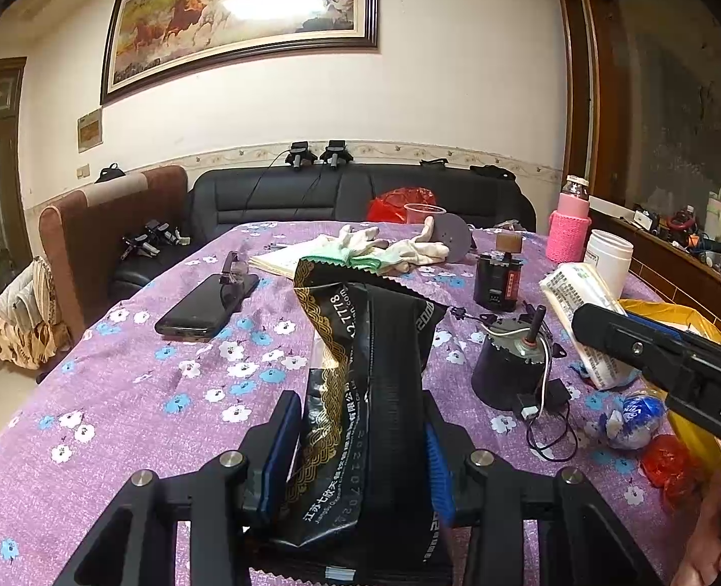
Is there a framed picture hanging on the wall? Yes, a large framed picture hangs on the back wall.
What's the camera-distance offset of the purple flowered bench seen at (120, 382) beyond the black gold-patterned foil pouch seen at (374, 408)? 123 millimeters.
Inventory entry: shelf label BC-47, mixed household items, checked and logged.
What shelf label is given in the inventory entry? The shelf label is BC-47.
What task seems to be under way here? A gripper seems to be grasping or handling a shiny black packet at the table.
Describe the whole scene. A table covered with a purple flowered cloth holds a shiny black packet, a dark phone-like device, pale gloves, bottles and other small items. Behind it are a black sofa and a light-coloured wall with framed artwork. Black gripper jaws reach in from the bottom of the view.
